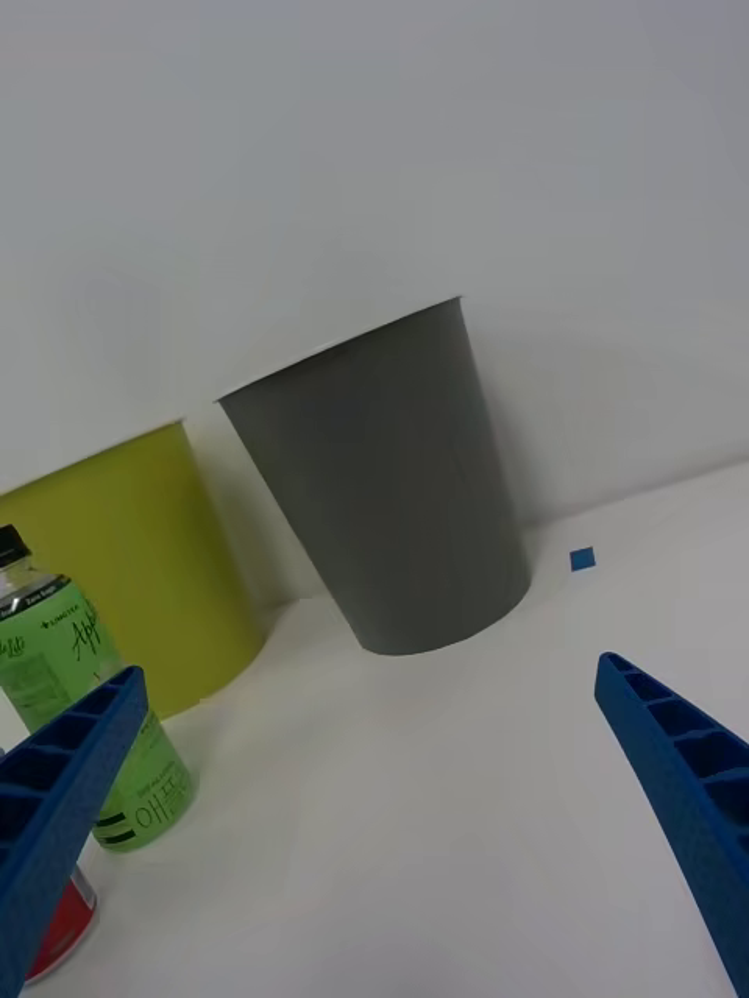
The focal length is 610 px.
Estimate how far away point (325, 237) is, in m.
0.542
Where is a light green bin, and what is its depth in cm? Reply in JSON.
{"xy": [139, 545], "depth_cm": 49.5}
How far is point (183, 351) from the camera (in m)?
0.600
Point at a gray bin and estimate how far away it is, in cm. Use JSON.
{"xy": [390, 485], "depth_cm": 41.1}
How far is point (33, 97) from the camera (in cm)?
54.3
